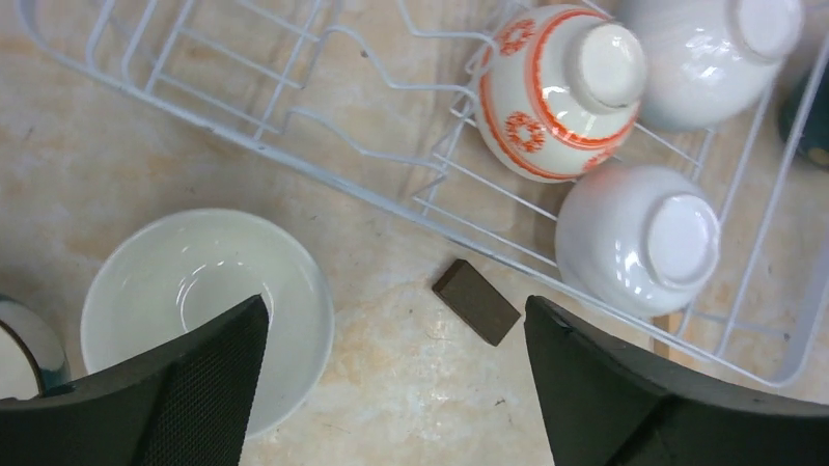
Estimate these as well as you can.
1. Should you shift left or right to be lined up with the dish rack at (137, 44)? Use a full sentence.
In this image, the dish rack at (137, 44) sits on the gripper's left.
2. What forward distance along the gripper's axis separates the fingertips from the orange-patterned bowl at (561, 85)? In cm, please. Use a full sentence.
In the gripper's forward direction, the gap from the tips to the orange-patterned bowl at (561, 85) measures 14.9 cm.
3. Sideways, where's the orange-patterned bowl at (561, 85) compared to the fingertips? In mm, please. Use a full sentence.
In the left-right direction, the orange-patterned bowl at (561, 85) is displaced from the claw by 92 mm right.
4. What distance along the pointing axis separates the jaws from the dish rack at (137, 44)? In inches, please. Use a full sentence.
The axial distance from the jaws to the dish rack at (137, 44) is 7.0 in.
